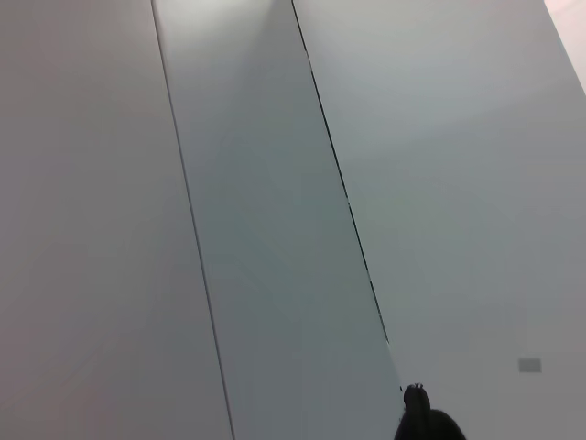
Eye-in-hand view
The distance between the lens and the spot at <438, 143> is 954 mm.
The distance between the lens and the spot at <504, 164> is 891 mm.
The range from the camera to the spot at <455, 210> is 921 mm.
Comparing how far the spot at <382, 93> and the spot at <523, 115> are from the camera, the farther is the spot at <382, 93>.
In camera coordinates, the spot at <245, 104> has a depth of 869 mm.
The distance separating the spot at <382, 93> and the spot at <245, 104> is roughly 290 mm.
